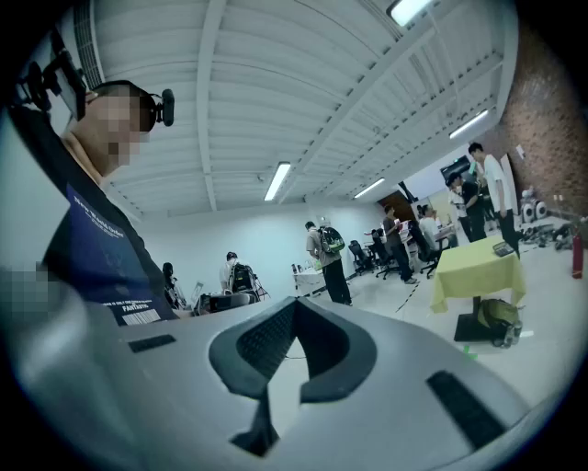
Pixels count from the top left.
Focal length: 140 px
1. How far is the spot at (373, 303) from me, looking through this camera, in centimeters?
204.3 centimeters or so.
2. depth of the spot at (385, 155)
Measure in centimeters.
The camera is 303.0 centimeters from the spot at (385, 155).
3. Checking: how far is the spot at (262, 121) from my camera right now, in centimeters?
154.8 centimeters or so.
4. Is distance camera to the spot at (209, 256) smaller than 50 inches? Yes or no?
No.
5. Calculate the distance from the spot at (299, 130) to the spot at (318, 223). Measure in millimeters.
Straight line: 2715 millimeters.
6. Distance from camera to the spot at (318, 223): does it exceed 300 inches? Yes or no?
No.
